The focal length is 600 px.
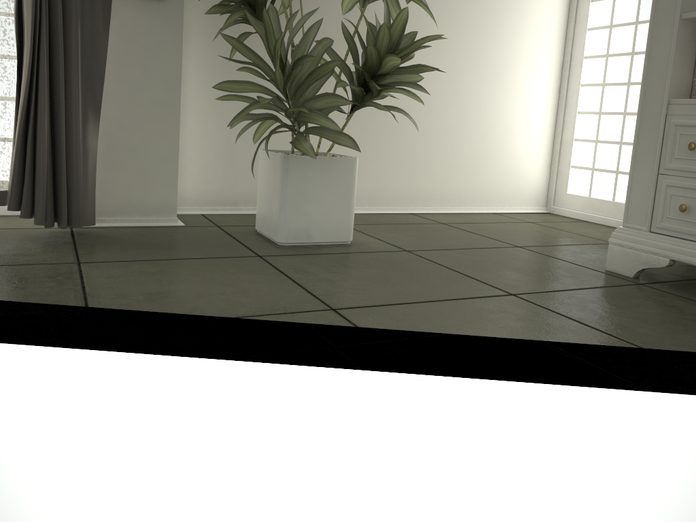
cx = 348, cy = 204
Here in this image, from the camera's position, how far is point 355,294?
1.73m

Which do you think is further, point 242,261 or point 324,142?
point 324,142

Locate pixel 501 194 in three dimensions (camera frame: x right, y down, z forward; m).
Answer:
(0.97, -0.06, 3.78)

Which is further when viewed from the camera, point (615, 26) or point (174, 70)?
point (615, 26)

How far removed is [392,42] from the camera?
2.33 meters

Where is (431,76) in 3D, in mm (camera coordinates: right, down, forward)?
(479, -729, 3424)

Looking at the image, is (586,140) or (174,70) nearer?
(174,70)

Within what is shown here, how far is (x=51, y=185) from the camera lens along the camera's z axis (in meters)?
2.13

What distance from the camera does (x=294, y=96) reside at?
225 cm

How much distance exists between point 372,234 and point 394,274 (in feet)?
2.31

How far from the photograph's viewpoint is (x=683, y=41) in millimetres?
2113

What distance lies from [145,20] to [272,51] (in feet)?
2.13

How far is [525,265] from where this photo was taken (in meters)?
2.29

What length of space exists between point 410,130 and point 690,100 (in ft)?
5.21

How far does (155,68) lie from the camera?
2.47 m

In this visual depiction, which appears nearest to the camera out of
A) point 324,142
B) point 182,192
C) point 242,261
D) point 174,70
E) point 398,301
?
point 398,301

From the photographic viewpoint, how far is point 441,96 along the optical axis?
347 centimetres

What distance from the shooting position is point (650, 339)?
4.99 ft

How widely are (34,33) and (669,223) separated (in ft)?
7.44

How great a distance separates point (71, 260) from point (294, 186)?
82 centimetres

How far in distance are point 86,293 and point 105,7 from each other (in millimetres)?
1172

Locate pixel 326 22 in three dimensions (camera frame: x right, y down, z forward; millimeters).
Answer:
(-110, -935, 3092)

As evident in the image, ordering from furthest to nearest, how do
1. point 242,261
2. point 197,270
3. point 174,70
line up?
point 174,70, point 242,261, point 197,270
